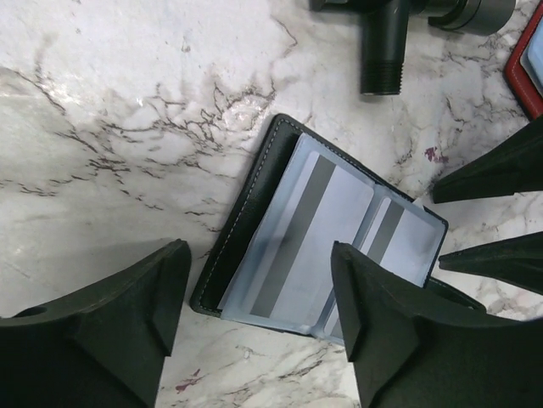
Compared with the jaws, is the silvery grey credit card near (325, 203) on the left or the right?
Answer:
right
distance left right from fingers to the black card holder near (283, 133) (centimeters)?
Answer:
right: 1.1
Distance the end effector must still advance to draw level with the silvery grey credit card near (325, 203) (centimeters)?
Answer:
3.3
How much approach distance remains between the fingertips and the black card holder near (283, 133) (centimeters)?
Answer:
5.2
